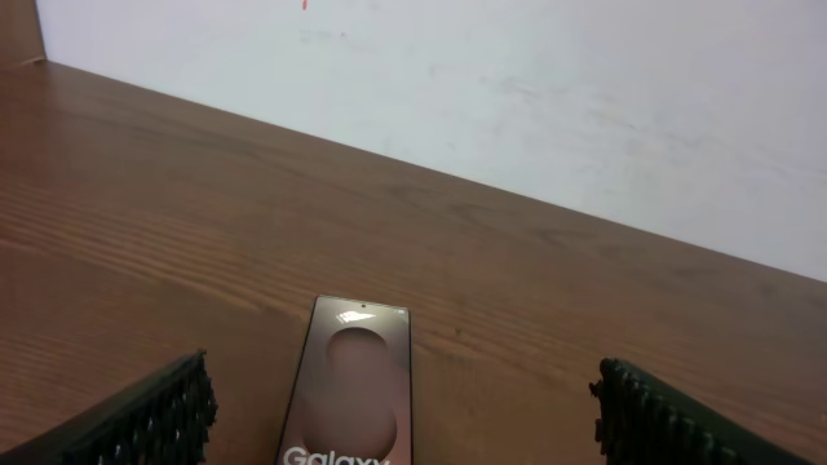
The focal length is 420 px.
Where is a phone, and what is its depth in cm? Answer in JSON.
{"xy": [349, 421], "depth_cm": 24.8}
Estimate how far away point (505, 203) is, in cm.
58.6
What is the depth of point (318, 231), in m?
0.415
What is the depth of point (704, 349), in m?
0.421
